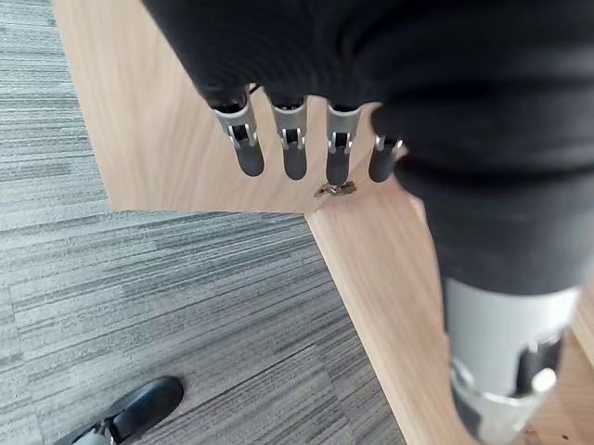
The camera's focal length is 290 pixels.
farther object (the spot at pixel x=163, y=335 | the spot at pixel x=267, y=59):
The spot at pixel x=163, y=335.
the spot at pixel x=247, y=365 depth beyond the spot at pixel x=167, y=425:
7cm.
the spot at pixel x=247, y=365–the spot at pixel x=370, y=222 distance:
38cm.
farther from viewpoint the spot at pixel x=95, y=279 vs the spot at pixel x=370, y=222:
The spot at pixel x=370, y=222.
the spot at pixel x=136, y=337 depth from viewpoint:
45cm.
